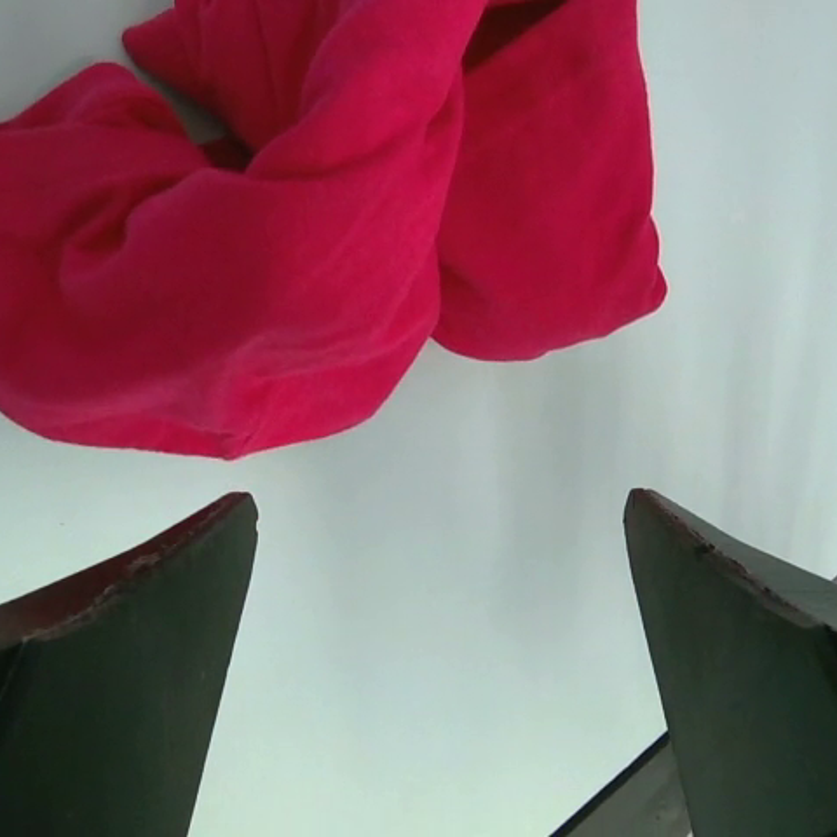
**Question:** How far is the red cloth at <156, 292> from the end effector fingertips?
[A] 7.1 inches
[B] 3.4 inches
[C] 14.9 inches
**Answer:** B

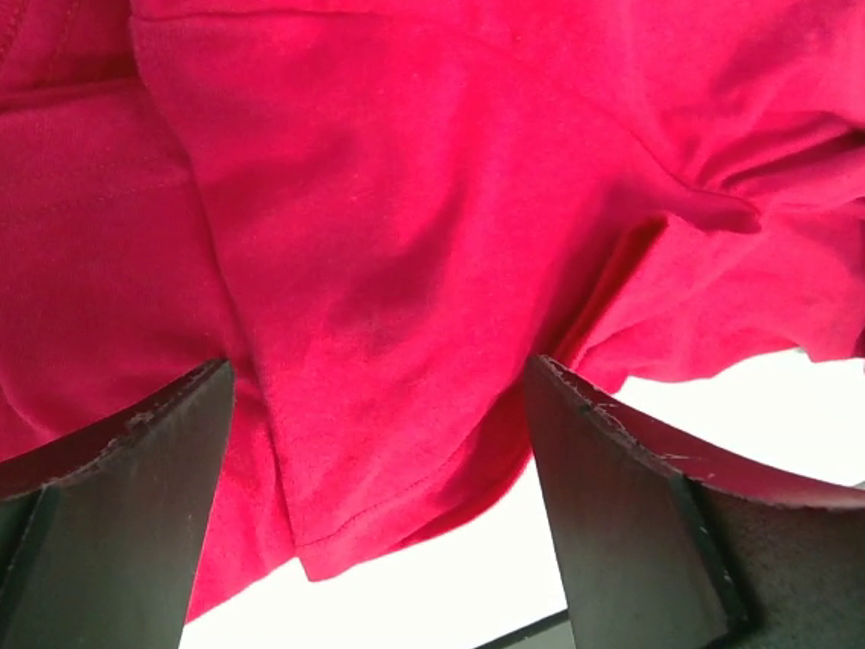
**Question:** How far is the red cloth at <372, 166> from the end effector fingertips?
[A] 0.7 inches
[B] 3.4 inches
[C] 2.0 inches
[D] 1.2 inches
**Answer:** C

